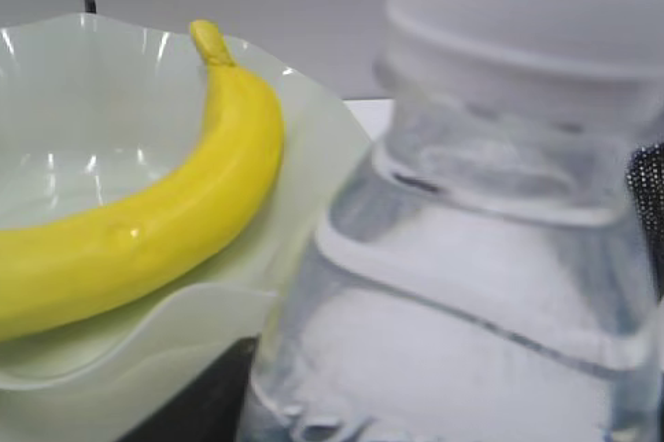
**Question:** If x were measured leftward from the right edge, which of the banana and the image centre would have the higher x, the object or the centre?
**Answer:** the object

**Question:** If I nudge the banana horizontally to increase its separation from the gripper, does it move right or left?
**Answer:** left

